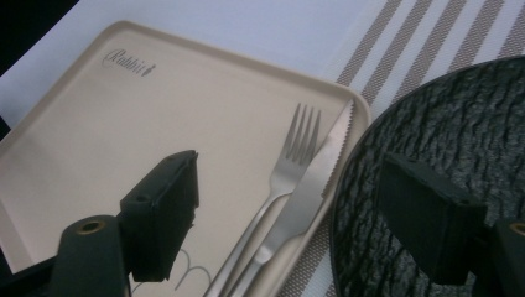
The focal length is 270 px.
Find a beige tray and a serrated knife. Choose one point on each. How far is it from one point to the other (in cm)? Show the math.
Beige tray: at (157, 95), depth ~ 27.8 cm
Serrated knife: at (297, 213), depth ~ 17.4 cm
Difference in the image plane ~ 16.3 cm
Depth difference = 27.8 - 17.4 = 10.4 cm
Distance = sqrt(difference in the image plane**2 + depth difference**2) = sqrt(16.3**2 + 10.4**2) = 19.3 cm
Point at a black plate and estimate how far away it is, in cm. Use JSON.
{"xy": [452, 126], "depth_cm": 15.5}
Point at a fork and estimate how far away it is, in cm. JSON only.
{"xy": [297, 151], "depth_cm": 19.6}
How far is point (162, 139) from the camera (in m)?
0.250
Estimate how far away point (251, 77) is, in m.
0.245
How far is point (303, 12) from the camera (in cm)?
26.5
